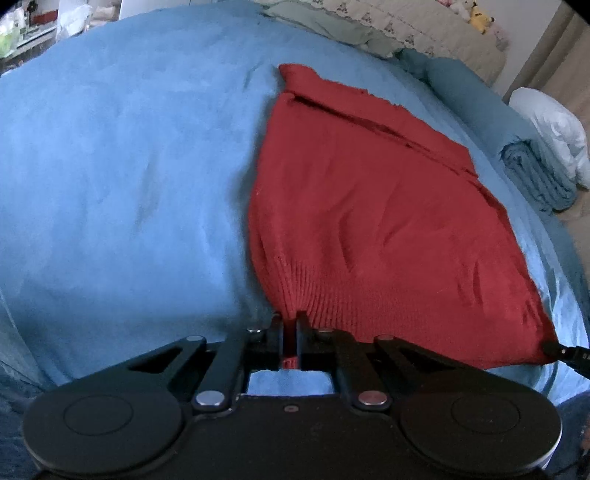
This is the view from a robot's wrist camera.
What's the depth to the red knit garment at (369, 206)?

24.1 cm.

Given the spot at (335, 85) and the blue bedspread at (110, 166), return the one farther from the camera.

The spot at (335, 85).

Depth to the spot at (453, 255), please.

24.7 cm.

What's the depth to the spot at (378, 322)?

16.5 cm.

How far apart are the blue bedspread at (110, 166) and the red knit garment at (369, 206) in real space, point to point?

22.6 cm.

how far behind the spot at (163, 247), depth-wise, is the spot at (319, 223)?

4.9 cm.

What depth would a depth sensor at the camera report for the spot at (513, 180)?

60.2 cm.

